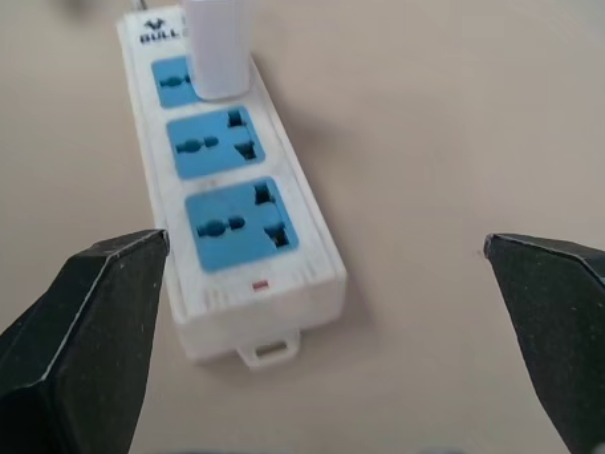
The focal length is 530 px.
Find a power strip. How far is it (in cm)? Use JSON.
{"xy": [255, 275], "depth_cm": 17.2}
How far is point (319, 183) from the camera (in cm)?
23.6
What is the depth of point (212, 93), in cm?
22.1
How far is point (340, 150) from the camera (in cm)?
25.0
